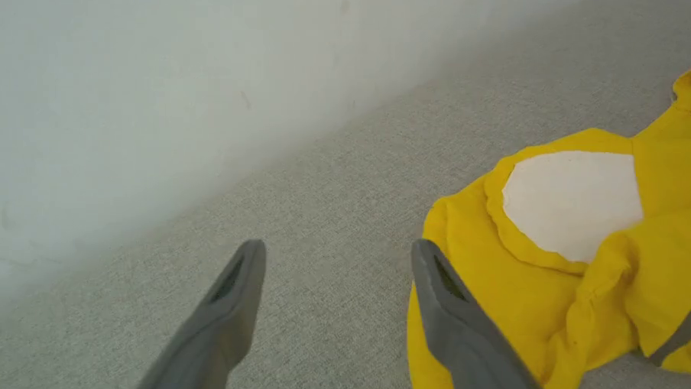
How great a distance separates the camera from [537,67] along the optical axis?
0.34 m

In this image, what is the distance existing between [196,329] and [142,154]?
30.3cm

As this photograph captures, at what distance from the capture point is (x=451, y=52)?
45.1 cm

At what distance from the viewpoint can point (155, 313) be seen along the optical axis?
213mm

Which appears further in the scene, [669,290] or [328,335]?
[328,335]

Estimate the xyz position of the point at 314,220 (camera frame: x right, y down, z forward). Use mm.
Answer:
(-20, 17, 243)

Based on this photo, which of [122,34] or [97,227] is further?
[97,227]

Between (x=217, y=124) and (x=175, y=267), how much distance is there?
15.9cm

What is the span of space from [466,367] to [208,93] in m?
0.32

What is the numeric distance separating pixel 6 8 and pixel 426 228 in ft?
0.94

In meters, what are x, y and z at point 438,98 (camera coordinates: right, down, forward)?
(0.081, -0.083, 0.328)

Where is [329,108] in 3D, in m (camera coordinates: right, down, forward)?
(-0.017, -0.092, 0.408)

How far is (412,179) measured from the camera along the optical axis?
25.3 cm

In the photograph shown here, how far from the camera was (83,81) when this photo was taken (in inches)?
10.80

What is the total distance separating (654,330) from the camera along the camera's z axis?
133mm

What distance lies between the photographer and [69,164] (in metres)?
0.30

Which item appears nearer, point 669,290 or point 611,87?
point 669,290

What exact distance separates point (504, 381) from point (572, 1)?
62.0 centimetres

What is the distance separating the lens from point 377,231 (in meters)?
0.23

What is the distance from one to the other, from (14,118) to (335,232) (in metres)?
0.24

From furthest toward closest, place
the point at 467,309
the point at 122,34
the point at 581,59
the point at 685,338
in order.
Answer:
the point at 581,59, the point at 122,34, the point at 685,338, the point at 467,309

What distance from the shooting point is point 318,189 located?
26.6 cm

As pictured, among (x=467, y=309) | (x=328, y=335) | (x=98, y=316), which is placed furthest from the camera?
(x=98, y=316)
